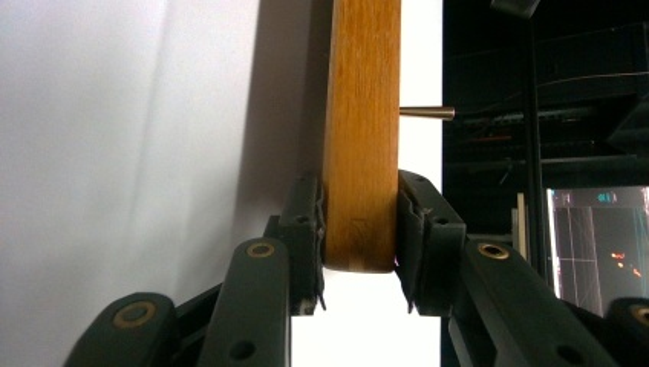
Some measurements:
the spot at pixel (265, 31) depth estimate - 5.7 in
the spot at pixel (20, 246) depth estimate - 2.8 in
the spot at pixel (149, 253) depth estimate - 3.8 in
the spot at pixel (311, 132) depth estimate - 6.9 in
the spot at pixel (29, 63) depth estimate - 2.9 in
